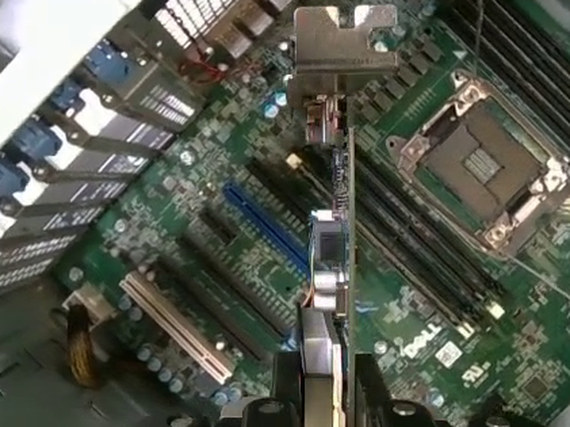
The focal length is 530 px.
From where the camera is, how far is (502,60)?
31.3 centimetres

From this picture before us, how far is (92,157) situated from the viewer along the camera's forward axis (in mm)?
239

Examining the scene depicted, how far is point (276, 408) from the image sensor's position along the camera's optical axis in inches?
4.15

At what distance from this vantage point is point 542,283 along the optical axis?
1.045 feet

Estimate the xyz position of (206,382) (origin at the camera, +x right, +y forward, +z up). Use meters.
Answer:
(-0.048, 0.324, -0.103)

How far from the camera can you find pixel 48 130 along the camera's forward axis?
0.676ft

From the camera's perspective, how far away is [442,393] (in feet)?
1.064

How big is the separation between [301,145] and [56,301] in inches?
6.92

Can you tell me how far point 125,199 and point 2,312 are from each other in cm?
9.3

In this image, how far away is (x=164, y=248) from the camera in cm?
32.7

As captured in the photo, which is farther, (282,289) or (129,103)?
(282,289)

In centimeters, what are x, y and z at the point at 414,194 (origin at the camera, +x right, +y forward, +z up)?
(7.8, 31.8, 1.1)

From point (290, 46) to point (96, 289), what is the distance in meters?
0.189

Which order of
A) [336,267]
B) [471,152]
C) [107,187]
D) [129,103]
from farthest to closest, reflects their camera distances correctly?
[471,152]
[107,187]
[129,103]
[336,267]

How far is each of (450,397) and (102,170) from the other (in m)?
0.241

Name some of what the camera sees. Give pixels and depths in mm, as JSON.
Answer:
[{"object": "green motherboard", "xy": [504, 320], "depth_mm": 320}, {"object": "open processor socket", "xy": [484, 166], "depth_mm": 315}]

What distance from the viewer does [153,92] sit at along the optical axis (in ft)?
0.763

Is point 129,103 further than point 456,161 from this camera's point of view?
No
